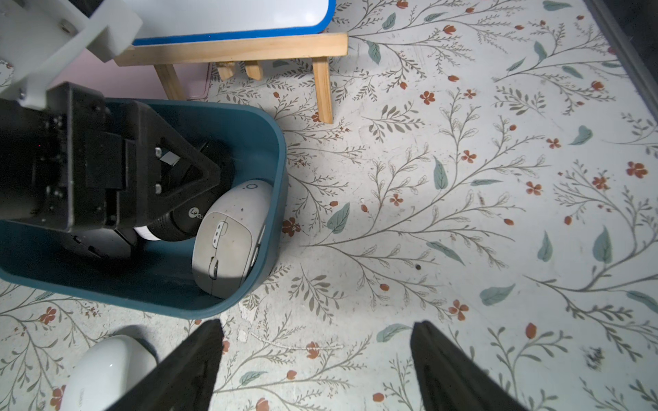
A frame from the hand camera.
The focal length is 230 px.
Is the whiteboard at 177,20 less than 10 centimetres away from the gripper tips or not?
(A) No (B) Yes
(A) No
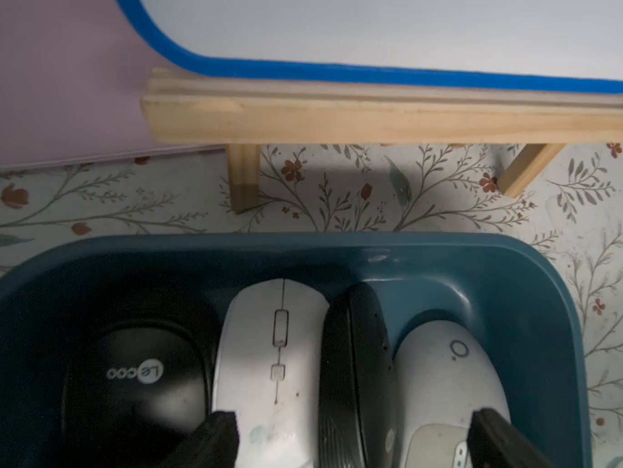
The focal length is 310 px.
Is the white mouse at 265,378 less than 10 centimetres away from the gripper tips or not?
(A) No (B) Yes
(B) Yes
